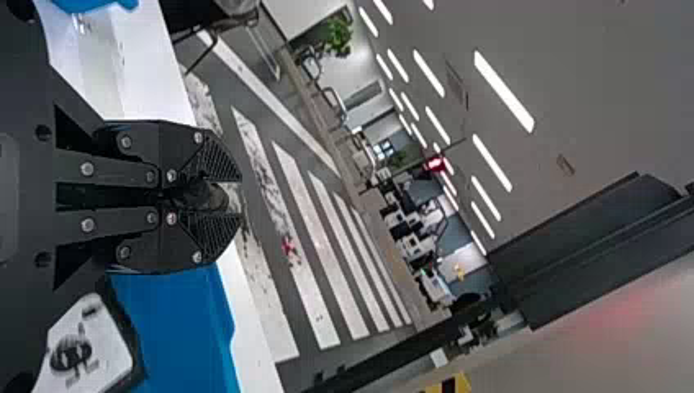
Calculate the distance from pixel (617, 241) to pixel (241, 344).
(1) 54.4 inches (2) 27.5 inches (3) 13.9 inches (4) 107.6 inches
(1)
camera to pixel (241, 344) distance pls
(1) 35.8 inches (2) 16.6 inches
(2)
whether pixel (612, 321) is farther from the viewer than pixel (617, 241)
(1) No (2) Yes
(2)
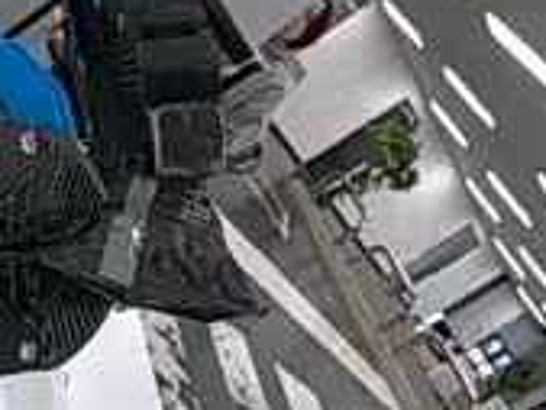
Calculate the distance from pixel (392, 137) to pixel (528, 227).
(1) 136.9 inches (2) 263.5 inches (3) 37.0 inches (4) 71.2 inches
(4)
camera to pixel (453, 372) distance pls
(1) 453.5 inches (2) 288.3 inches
(2)
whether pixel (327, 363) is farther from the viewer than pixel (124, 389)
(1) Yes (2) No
(1)
